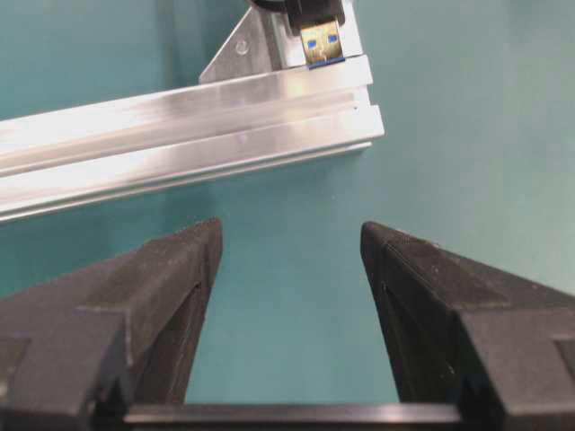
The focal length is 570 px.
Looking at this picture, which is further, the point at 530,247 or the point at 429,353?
the point at 530,247

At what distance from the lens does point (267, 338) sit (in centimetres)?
22.3

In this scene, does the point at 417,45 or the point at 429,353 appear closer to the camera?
the point at 429,353

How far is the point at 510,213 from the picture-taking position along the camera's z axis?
0.776 ft

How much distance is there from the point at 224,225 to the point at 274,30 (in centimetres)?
7.6

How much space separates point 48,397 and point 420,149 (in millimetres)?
190

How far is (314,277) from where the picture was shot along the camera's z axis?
227mm

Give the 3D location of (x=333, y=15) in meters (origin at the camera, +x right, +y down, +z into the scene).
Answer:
(0.018, -0.064, 0.186)

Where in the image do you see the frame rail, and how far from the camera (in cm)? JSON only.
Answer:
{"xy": [181, 126], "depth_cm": 20.0}

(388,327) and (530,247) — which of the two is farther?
(530,247)

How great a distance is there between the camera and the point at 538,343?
0.087 meters

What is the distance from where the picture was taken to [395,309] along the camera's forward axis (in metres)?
0.134

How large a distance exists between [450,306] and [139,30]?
7.16 inches

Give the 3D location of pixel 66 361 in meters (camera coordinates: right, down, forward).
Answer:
(-0.030, 0.021, 0.080)

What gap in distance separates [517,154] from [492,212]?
2.7cm

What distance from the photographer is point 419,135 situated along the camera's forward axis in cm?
23.6

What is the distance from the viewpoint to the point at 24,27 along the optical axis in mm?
226

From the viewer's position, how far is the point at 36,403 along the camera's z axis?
3.07 inches
